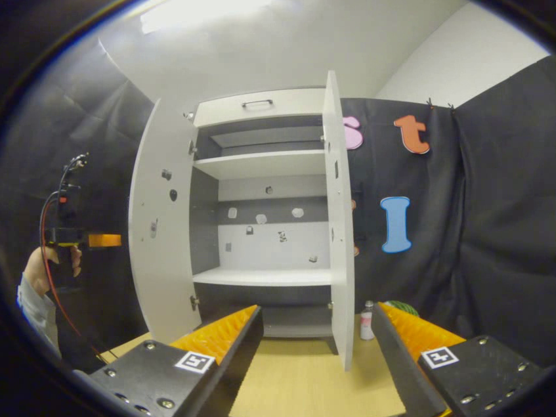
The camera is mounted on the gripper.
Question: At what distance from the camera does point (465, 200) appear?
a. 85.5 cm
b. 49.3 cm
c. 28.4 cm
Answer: a.

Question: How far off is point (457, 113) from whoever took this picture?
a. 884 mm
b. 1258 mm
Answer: a.

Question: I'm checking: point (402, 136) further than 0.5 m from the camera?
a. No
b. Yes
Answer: b.

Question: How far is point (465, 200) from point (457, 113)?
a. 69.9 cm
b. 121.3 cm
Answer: a.

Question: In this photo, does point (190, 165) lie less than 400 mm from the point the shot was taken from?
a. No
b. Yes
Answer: a.

